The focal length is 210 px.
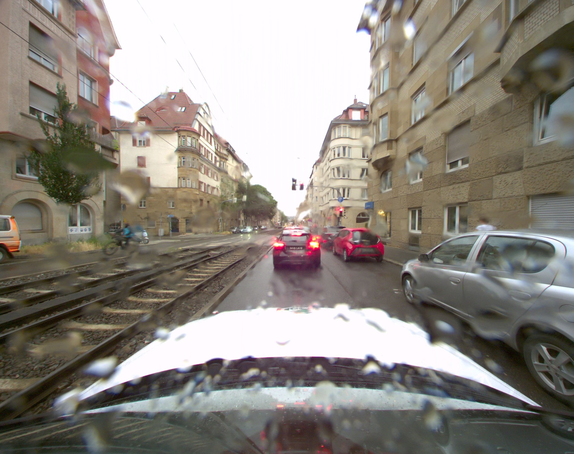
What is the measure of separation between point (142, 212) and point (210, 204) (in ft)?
37.8

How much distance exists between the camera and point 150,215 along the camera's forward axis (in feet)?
113

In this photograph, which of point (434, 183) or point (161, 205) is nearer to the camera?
point (434, 183)

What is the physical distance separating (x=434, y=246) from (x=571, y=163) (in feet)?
16.1

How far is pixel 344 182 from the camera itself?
33.7 m

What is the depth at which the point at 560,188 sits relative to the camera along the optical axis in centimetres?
545

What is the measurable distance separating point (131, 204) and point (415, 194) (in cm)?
3973

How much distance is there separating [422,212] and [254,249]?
10709 millimetres

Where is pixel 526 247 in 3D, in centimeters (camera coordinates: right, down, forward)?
(256, 23, 234)

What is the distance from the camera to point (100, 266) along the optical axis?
833 cm

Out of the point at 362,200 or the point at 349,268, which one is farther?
the point at 362,200

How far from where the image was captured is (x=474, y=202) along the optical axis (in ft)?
26.3

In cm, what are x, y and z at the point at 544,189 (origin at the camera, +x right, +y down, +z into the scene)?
(684, -96, 578)

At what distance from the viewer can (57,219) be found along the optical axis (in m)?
14.8

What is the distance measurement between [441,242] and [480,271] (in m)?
0.89

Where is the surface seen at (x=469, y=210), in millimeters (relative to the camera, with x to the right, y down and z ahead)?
(6805, -569, 8187)

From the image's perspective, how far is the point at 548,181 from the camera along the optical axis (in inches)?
224

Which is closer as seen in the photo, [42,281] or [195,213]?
[42,281]

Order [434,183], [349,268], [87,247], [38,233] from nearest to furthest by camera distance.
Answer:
[349,268]
[434,183]
[87,247]
[38,233]

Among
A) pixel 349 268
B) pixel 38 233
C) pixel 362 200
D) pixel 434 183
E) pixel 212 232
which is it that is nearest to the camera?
pixel 349 268

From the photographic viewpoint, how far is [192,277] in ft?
23.5

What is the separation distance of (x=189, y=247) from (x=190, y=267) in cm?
763

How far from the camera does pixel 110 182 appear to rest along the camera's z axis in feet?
119
